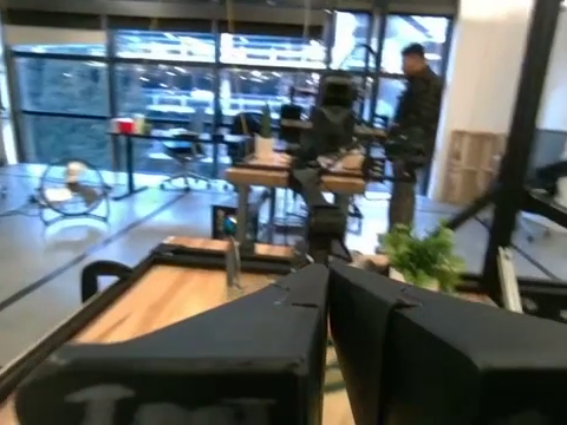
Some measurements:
**Question:** Give me the range from the camera to the point at [69, 143]. Give it in m. Digits only.
**Answer:** 5.22

**Question:** please estimate depth for the point at [344, 52]
Give it in m. Digits only.
**Answer:** 4.73

**Question:** Estimate the distance from the camera to the point at [0, 344]. Give it in m. Digits only.
**Answer:** 1.98

**Question:** Report the depth value at the point at [356, 296]. Give it in m. Digits only.
**Answer:** 0.08

